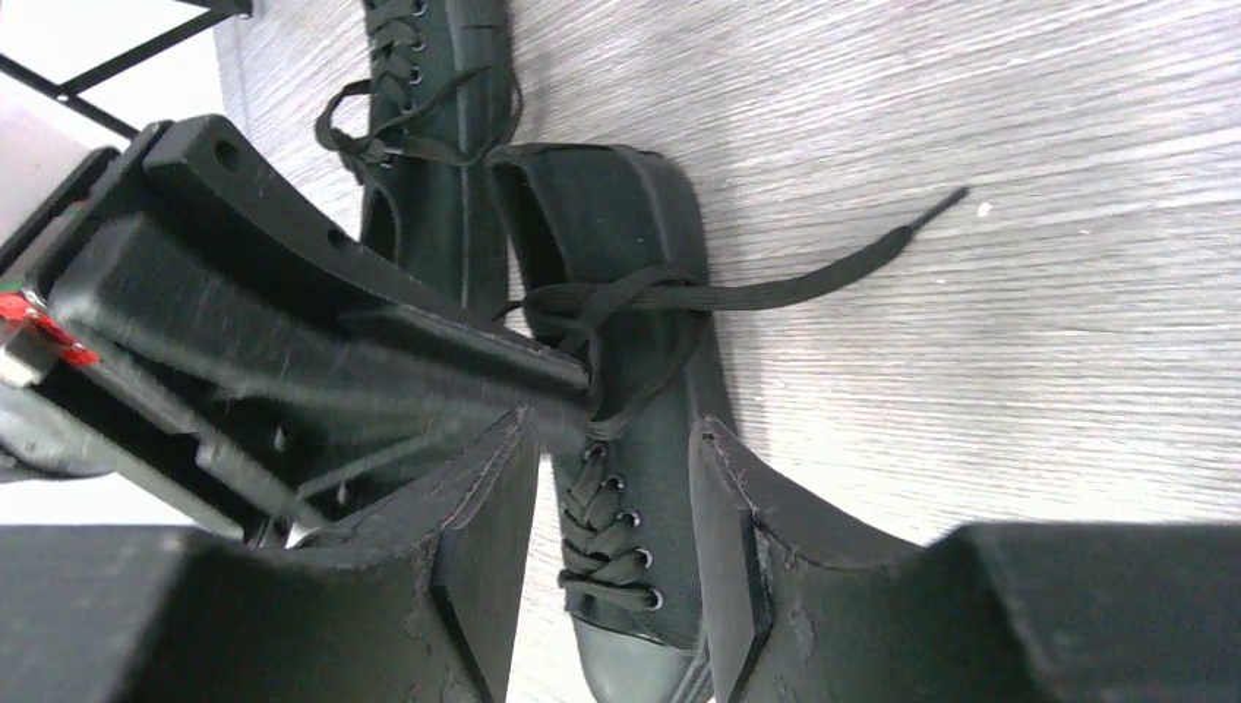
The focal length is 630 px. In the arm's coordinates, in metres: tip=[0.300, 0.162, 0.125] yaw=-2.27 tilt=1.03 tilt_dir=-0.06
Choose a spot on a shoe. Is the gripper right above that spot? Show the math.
Shoe: pixel (596, 201)
Spot straight below the gripper: (835, 375)
Gap right in the picture ≈ -0.069 m
Gap up in the picture ≈ 0.062 m
Picture right, in the arm's axes = (cos(yaw), sin(yaw)) = (cos(-2.27), sin(-2.27)) = (-0.644, -0.765)
Picture up, in the arm's axes = (-sin(yaw), cos(yaw)) = (0.765, -0.644)
Move = gap right · picture right + gap up · picture up = -0.069 · (-0.644, -0.765) + 0.062 · (0.765, -0.644) = (0.092, 0.013) m
Goal = tip + move = (0.300, 0.162) + (0.092, 0.013) = (0.392, 0.175) m
Distance to move = √(0.092² + 0.013²) = 0.093 m
Lined up (within 0.02 m)? 0.093 ≥ 0.02, so no
